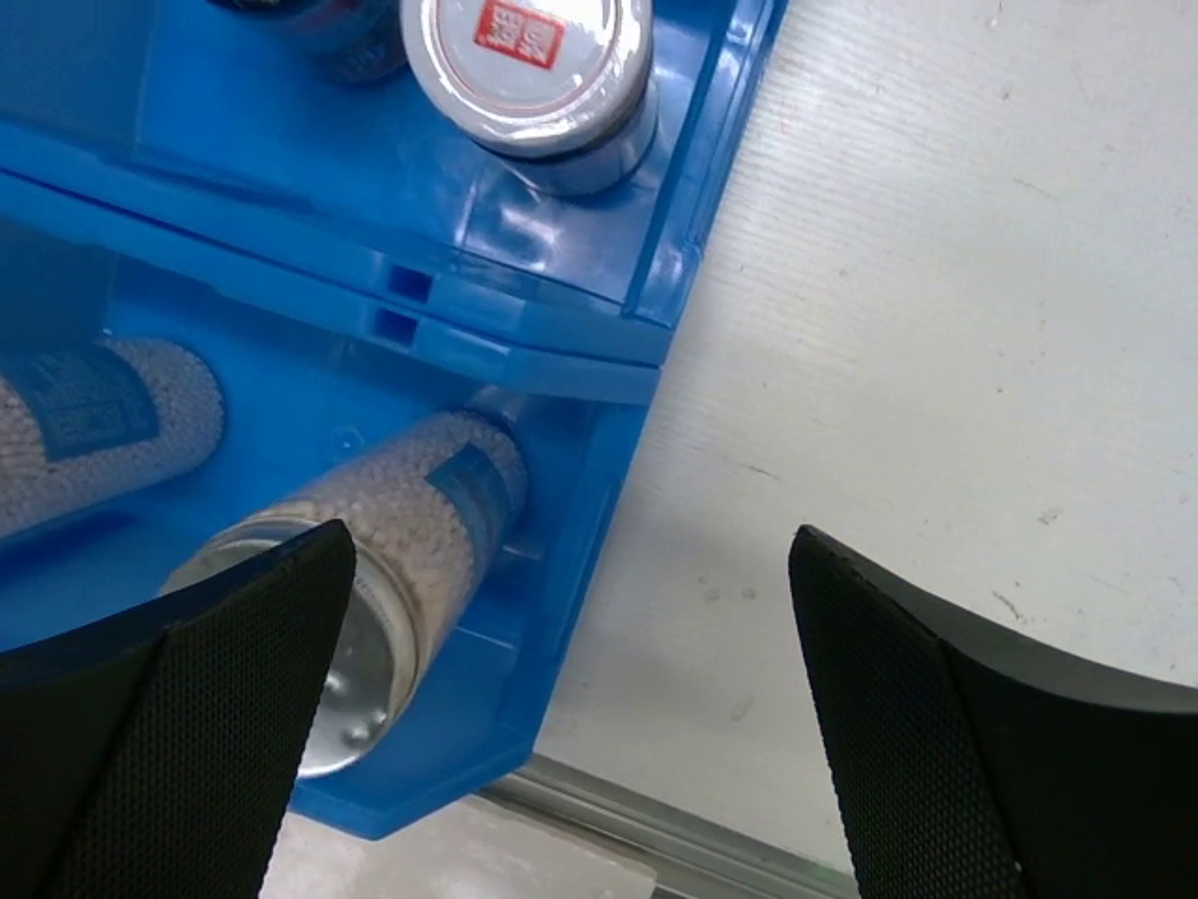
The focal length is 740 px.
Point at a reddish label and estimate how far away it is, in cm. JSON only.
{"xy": [517, 32], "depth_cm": 17.4}
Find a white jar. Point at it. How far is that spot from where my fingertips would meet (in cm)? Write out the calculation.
Where the fingertips would meet: pixel (568, 542), depth ≈ 14.9 cm
White jar: pixel (105, 420), depth ≈ 23.9 cm
Forward = object depth - fingertip depth = 23.9 - 14.9 = 9.0 cm
Right of the fingertips ≈ -15.6 cm
Down from the fingertips ≈ -3.0 cm
Straight-line distance = √(forward² + right² + down²) = √(9.0² + (-15.6)² + (-3.0)²) = 18.3 cm
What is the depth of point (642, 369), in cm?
22.1
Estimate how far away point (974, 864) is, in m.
0.077
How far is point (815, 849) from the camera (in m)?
0.325
